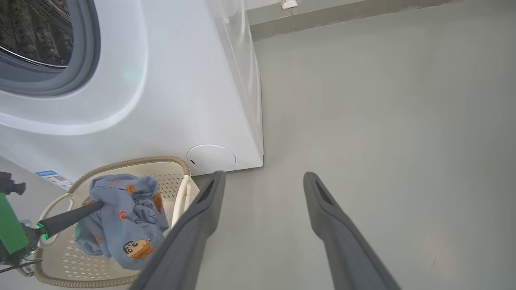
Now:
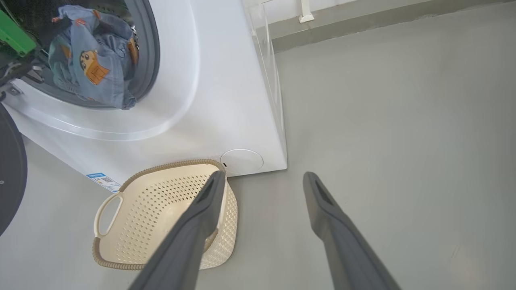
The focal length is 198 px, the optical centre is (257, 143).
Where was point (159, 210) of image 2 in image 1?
hidden
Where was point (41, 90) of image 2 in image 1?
out of view
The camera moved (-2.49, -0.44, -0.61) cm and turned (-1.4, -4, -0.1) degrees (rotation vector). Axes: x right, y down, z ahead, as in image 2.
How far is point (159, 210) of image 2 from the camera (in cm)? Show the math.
Same point in image 1: hidden, so can't triangulate
Depth by eye ≈ 50.8 cm
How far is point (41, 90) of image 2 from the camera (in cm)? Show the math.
Same point in image 1: out of view, so can't triangulate
Depth by eye ≈ 34.4 cm
